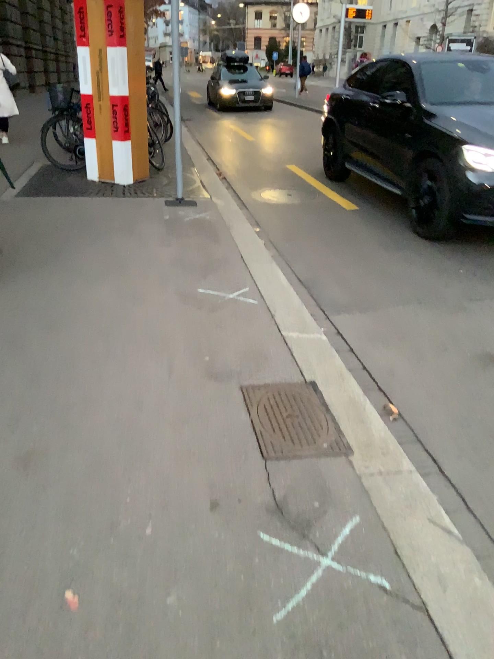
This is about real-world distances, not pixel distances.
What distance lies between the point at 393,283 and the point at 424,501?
94.9 inches

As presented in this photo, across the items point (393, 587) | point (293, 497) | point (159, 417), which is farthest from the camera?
point (159, 417)

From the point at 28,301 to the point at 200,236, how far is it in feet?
5.83

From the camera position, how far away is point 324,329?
3.36 m

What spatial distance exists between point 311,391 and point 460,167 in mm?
3159

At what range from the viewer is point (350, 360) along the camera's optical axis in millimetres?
3020

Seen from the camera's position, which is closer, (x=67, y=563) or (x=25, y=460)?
(x=67, y=563)

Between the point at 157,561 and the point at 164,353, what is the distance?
131 cm

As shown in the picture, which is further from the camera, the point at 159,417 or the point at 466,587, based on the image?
the point at 159,417

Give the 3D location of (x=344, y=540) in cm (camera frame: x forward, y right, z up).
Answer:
(174, 32, -70)

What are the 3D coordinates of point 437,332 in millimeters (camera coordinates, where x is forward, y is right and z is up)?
(3377, 1185, -61)

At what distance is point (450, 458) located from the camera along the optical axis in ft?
7.47

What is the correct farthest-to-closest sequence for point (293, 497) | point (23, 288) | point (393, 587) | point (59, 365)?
point (23, 288), point (59, 365), point (293, 497), point (393, 587)

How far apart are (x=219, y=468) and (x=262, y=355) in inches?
35.8

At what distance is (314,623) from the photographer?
1474 millimetres

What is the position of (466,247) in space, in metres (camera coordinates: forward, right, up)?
(4.87, 1.96, 0.67)

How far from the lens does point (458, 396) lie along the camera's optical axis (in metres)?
2.70

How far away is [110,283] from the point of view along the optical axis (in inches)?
143

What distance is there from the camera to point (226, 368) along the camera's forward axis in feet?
8.86

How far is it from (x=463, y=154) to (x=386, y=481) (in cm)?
366

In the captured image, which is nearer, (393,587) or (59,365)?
(393,587)

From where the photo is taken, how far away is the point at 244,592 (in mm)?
1549

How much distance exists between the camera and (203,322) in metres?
3.16
